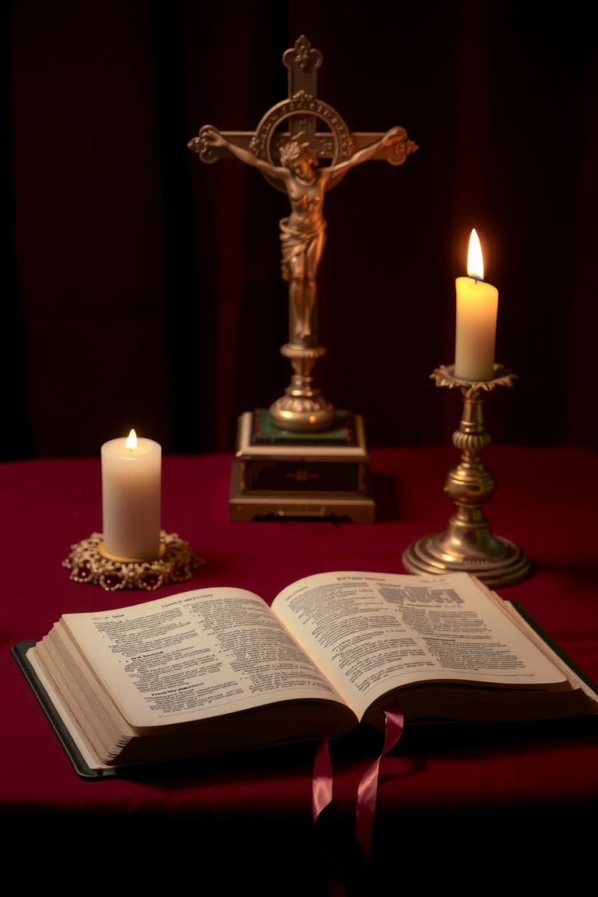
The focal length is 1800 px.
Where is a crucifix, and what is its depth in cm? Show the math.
Location: (306, 220)
Opposite edges: (303, 35), (303, 430)
Span in the image = 430 − 35 = 395 px
True span ≈ 30.2 cm
Distance from the camera = focal length × true span / span in the image = 1800 × 30.2 / 395 = 137.6 cm
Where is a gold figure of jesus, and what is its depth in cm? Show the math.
Location: (303, 212)
Opposite edges: (301, 134), (303, 343)
Span in the image = √((303 − 301)² + (343 − 134)²) = 209 px
True span ≈ 16.0 cm
Distance from the camera = focal length × true span / span in the image = 1800 × 16.0 / 209 = 137.8 cm
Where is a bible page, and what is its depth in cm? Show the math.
Location: (409, 633)
Opposite edges: (277, 614), (564, 677)
Span in the image = √((564 − 277)² + (677 − 614)²) = 294 px
True span ≈ 18.3 cm
Distance from the camera = focal length × true span / span in the image = 1800 × 18.3 / 294 = 112.0 cm
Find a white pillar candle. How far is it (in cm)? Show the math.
Location: (475, 320)
Opposite edges: (475, 232), (475, 379)
Span in the image = 379 − 232 = 147 px
True span ≈ 9.9 cm
Distance from the camera = focal length × true span / span in the image = 1800 × 9.9 / 147 = 121.2 cm
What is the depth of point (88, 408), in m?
1.742
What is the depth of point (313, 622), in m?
1.133
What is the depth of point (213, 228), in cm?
168.5
